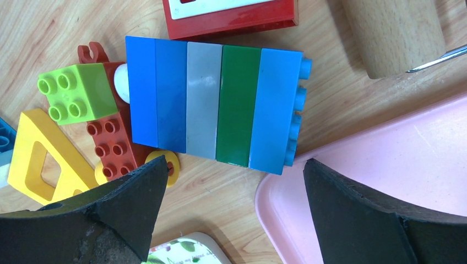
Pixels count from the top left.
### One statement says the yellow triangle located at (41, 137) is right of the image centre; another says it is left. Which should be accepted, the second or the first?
the second

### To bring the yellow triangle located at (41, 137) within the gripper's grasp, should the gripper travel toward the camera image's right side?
no

